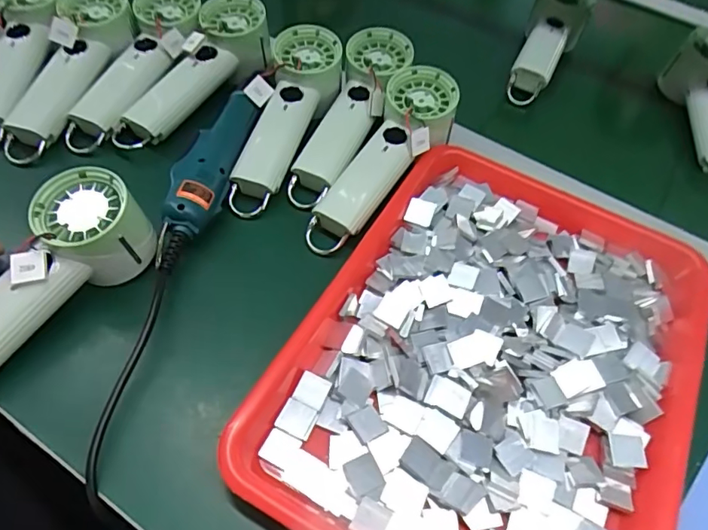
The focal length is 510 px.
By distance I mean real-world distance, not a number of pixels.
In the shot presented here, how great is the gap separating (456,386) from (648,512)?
0.434 ft

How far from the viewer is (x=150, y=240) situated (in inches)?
14.74

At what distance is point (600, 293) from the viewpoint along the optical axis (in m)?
0.396

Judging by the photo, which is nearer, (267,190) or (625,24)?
(267,190)

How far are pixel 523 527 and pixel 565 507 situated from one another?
0.099 ft

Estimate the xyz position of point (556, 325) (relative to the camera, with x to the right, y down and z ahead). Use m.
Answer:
(0.147, 0.044, 0.372)

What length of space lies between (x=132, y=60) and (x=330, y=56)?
0.617 feet

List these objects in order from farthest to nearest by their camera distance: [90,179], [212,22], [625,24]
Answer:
[625,24], [212,22], [90,179]

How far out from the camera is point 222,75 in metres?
0.489

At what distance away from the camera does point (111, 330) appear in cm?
35.9

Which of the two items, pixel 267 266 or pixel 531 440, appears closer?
pixel 531 440

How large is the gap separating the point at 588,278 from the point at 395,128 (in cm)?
20.3

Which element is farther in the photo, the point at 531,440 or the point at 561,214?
the point at 561,214

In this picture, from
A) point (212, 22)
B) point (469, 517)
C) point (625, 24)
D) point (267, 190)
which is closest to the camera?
point (469, 517)

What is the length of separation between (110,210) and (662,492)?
1.282 ft

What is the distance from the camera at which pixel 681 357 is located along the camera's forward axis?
1.195 ft

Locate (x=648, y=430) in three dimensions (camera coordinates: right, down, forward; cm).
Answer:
(19.4, 10.9, 33.7)

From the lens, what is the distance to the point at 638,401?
0.346 metres

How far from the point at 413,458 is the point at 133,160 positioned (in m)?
0.338

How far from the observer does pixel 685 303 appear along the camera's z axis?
1.285ft

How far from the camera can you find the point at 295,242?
0.408 metres

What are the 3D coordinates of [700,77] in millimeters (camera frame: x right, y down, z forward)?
(369, -200, 546)

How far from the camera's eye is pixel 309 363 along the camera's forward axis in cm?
34.4
